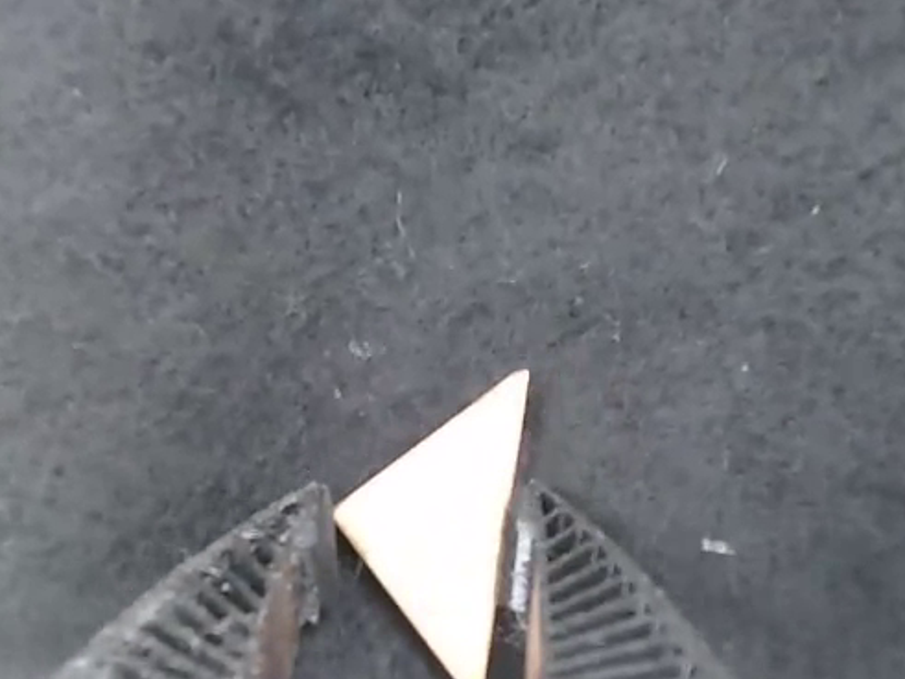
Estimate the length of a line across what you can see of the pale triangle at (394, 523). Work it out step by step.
Real size ≈ 2.5 cm
Edge pixels: (333, 514), (503, 539)
Size in the image = √((503 − 333)² + (539 − 514)²) = 172 px
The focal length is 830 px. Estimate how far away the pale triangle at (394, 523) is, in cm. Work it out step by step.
Depth = focal length × real size ÷ size in the image = 830 × 2.5 ÷ 172 = 12.1 cm
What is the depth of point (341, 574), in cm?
12.2
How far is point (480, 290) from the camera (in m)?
0.123
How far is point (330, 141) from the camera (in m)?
0.121
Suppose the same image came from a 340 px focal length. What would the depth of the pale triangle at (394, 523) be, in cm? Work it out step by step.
Depth = focal length × real size ÷ size in the image = 340 × 2.5 ÷ 172 = 4.9 cm
